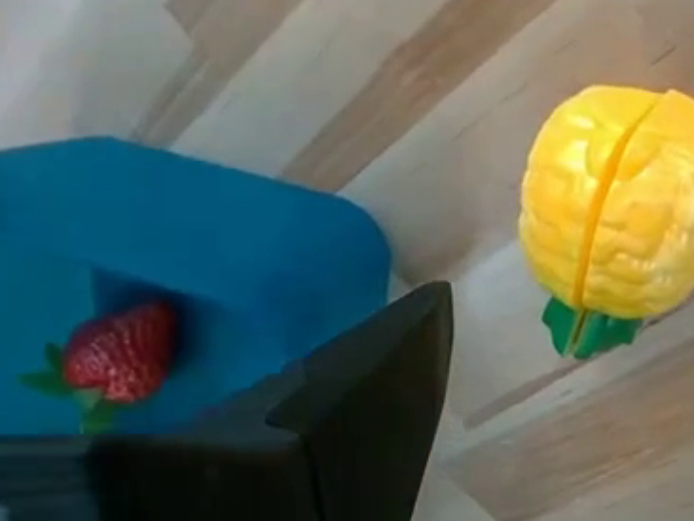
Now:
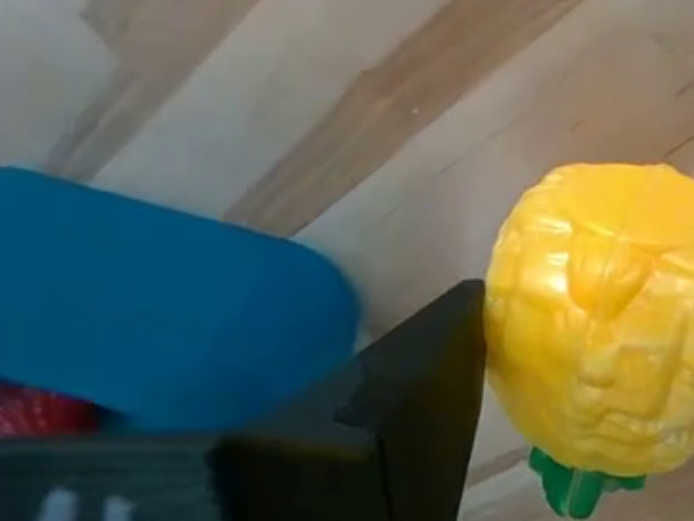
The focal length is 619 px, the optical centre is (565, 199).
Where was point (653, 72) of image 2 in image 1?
[637, 41]
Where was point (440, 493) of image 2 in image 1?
on the gripper
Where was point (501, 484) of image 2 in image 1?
[520, 412]
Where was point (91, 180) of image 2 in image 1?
[171, 147]
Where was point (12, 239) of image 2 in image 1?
[115, 185]
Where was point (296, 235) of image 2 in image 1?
[341, 191]
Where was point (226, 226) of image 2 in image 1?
[281, 183]
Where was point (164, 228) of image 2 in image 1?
[231, 182]
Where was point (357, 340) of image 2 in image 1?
[389, 279]
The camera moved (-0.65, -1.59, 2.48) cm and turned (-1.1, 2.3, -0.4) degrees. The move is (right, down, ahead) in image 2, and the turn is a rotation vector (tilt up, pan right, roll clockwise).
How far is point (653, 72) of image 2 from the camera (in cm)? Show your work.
Match in image 1: (637, 41)
Lens distortion: small
With the camera's turn undone = (637, 41) rotated by (1.1, -2.3, 0.4) degrees = (613, 29)
Disparity in y = 29 - 72 = -43 px
Pixels from centre = 29 - 199 = -170 px
Depth = (focal length * move down - pixels from centre * move ahead) / disparity = (619 * (-1.59) - (-170) * 2.48) / (-43) = (-984.21 - (-421.6)) / (-43) = -562.61 / (-43) = 13.1 cm
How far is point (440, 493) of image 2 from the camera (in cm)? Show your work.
Match in image 1: it moves with the camera, so can't triangulate
Depth ~ 7.9 cm
